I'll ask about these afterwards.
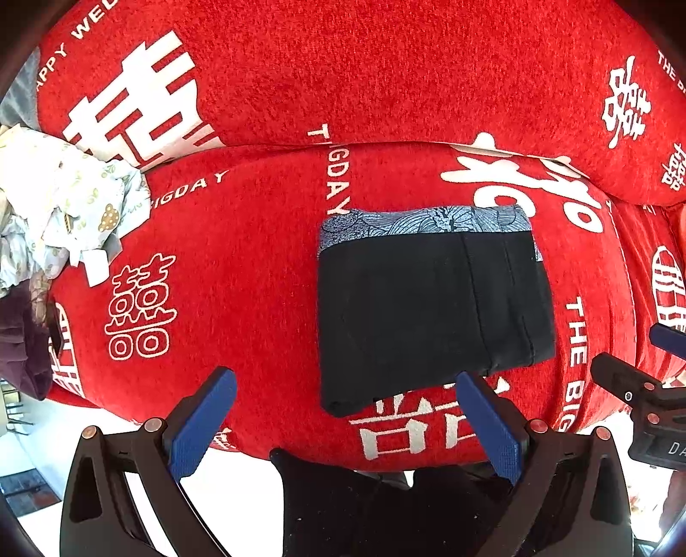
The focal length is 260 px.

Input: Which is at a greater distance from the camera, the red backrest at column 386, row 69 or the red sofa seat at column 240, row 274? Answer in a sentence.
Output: The red sofa seat is farther.
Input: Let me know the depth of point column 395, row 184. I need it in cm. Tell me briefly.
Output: About 36.4cm.
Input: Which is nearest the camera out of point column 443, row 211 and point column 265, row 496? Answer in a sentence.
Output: Point column 443, row 211 is closer.
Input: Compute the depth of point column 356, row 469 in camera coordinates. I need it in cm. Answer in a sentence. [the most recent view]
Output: That's 31.1cm.
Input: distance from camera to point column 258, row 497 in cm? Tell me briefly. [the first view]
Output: Somewhere near 72.7cm.
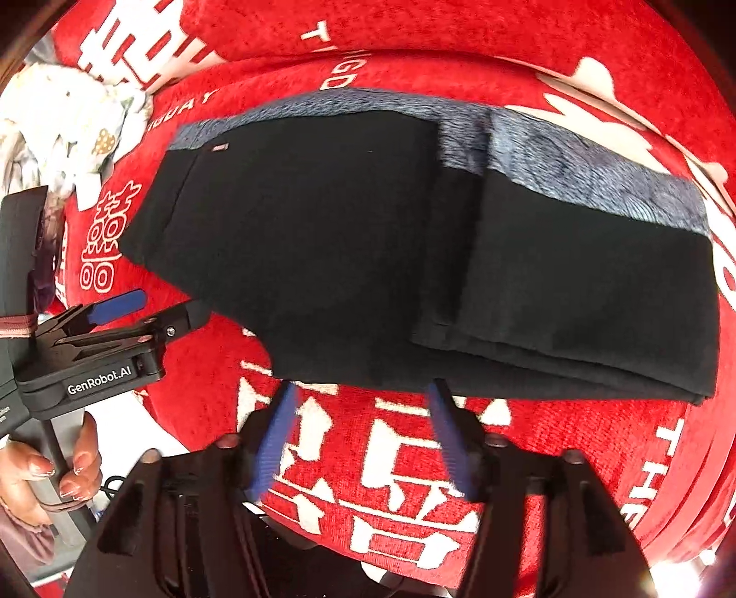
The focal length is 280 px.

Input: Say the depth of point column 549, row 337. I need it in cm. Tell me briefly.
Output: Close to 11.4cm.
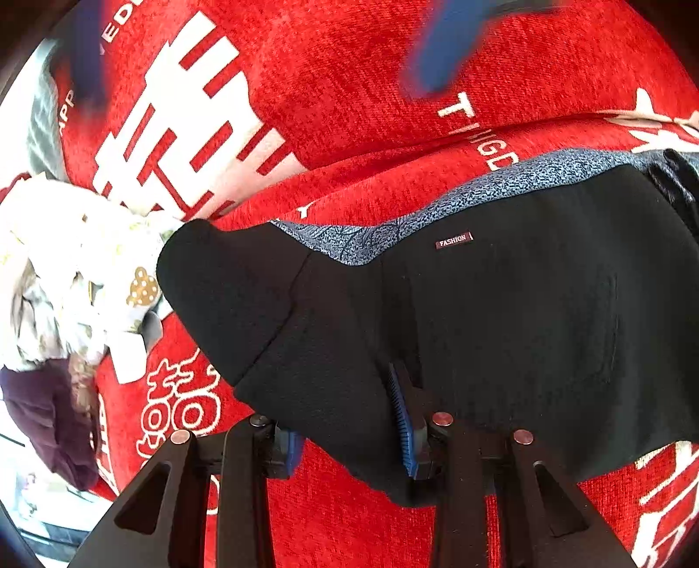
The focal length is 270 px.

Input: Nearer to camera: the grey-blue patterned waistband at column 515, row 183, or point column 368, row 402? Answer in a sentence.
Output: Point column 368, row 402 is closest.
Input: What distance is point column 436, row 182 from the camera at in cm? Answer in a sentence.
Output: It's roughly 24.2cm from the lens.
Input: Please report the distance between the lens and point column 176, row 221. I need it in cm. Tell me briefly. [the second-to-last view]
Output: Depth: 22.5cm.
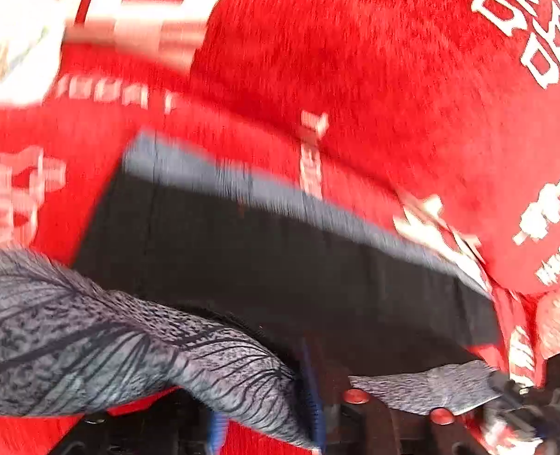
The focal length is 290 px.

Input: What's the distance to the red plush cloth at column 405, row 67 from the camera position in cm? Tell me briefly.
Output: 28.2cm from the camera.
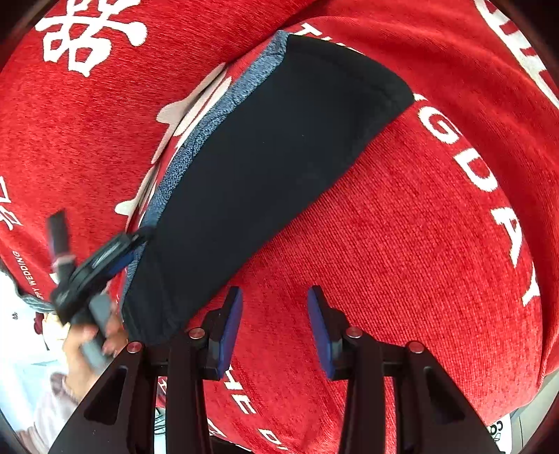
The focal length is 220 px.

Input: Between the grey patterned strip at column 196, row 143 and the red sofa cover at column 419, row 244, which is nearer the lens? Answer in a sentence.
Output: The nearer one is the red sofa cover.
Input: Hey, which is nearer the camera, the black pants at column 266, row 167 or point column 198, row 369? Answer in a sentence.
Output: Point column 198, row 369 is in front.
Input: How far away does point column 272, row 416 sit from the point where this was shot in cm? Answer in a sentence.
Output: Point column 272, row 416 sits about 14.7cm away.
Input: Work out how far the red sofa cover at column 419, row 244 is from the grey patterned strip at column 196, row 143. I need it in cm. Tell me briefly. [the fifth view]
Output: Looks like 21.2cm.
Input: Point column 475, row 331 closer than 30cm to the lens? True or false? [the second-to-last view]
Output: False
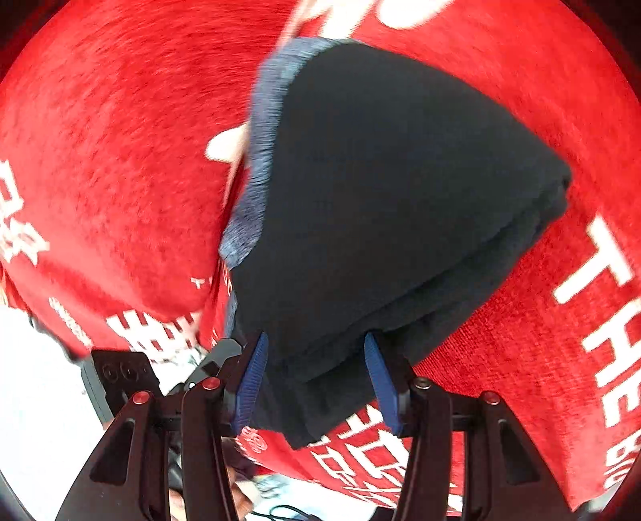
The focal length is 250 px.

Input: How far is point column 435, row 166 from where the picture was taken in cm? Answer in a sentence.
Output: Its depth is about 8.4cm.
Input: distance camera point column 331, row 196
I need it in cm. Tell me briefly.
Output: About 11.9cm from the camera.
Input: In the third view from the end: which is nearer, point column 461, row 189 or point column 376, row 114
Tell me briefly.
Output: Should be point column 376, row 114.
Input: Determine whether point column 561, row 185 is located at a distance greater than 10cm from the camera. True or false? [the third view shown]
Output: True
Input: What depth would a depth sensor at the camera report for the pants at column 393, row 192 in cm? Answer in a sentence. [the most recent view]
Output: The depth is 10.1cm.
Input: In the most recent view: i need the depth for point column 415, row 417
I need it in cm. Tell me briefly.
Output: 6.3cm or so.
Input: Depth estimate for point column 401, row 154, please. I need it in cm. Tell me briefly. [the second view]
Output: Close to 15.6cm.
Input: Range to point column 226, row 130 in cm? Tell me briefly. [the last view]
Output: Estimated at 22.2cm.
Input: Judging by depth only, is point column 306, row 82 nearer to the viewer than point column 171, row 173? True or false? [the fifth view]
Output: True
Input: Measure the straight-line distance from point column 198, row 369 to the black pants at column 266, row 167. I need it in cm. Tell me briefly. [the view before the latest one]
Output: Straight line: 13.0cm.
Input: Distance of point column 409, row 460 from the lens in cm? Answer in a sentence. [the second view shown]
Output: It's roughly 16.1cm from the lens.
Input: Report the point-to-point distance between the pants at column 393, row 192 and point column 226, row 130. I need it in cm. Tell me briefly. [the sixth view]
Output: Looks like 21.4cm.
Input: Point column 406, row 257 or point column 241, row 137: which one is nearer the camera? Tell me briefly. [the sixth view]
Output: Point column 406, row 257, by the look of it.
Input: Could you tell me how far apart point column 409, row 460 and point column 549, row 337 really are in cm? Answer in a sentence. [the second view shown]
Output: That's roughly 11.1cm.
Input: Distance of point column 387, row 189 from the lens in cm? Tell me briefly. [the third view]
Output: Around 26.6cm.
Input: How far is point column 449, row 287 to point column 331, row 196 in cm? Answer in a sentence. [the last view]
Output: My estimate is 7.1cm.
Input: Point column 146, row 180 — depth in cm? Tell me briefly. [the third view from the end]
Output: Maybe 24.9cm.
